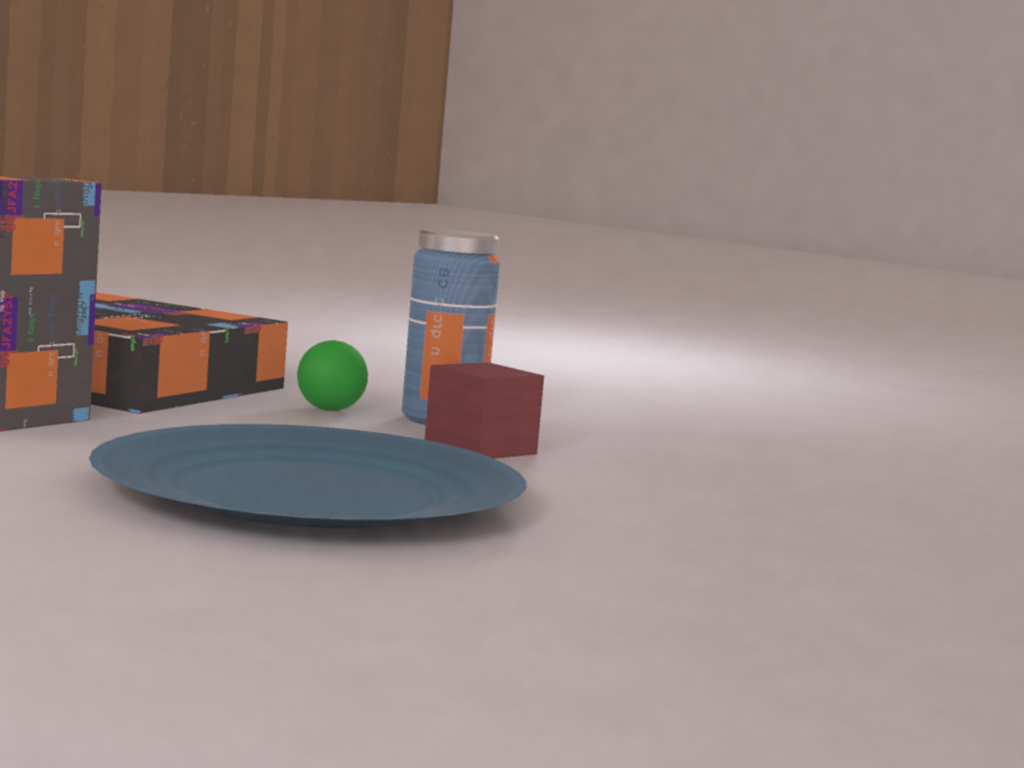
The cube located at (485,408) appears at a camera distance of 1139 mm.
Depth comparison of the jar located at (449,308) and the plate located at (307,474): the farther is the jar.
The distance between the lens and the ball located at (332,375) is 1256 mm.
Relative to the camera, point (526,440) sits at a depth of 1174 mm.
